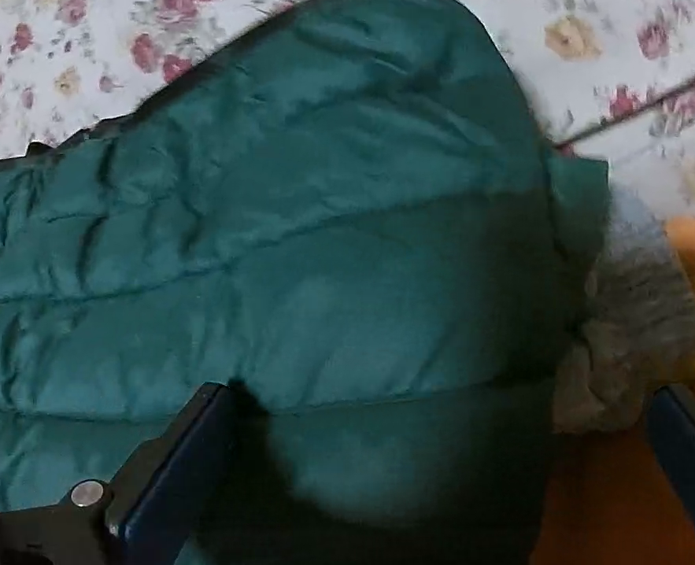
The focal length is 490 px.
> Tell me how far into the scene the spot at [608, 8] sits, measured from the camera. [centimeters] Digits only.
18.4
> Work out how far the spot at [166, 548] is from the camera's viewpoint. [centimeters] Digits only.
7.8
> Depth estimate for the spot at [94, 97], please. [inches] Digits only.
12.1
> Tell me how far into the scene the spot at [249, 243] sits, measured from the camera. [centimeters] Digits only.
14.1
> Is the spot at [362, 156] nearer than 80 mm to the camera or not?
no
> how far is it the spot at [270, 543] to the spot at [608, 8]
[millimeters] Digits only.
255
